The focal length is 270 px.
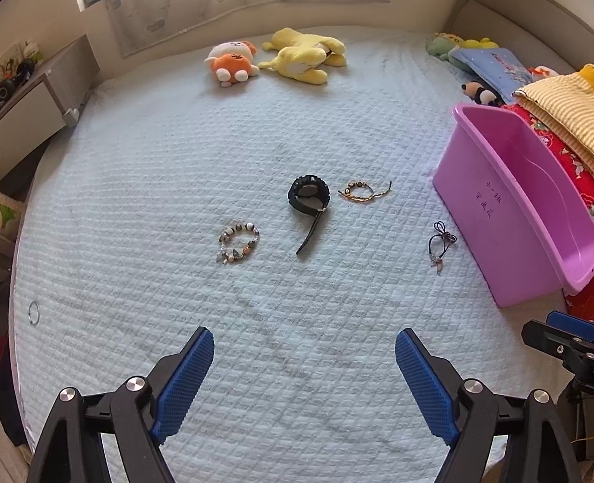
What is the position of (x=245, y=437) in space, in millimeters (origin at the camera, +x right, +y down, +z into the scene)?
(-73, 262, 282)

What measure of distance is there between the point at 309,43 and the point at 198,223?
2.080 feet

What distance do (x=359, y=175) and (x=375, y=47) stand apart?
28.83 inches

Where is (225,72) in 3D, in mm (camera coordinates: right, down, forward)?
(-187, -443, 576)

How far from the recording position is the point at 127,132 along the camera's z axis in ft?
1.80

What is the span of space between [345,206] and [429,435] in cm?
40.2

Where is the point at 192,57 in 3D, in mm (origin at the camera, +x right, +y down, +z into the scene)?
(-381, -672, 739)

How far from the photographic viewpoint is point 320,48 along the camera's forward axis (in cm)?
57.1

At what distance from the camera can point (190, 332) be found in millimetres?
348

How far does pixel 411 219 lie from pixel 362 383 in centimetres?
29.2

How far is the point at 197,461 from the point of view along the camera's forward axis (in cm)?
25.7

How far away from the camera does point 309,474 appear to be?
0.26 meters

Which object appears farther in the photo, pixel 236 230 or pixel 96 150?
pixel 96 150

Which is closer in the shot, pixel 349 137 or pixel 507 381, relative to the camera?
pixel 507 381

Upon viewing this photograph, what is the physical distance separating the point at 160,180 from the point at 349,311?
42.7cm

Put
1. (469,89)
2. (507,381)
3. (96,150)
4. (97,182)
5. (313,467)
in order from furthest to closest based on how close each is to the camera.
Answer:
(469,89)
(96,150)
(97,182)
(507,381)
(313,467)

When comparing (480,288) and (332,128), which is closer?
(480,288)

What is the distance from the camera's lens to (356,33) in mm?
861

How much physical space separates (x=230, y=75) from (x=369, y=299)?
632 millimetres

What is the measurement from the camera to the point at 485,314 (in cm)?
36.6

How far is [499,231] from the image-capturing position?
0.33 m

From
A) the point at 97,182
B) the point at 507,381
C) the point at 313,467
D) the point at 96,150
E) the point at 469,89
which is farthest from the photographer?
the point at 469,89

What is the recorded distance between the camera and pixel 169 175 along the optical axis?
1.569ft
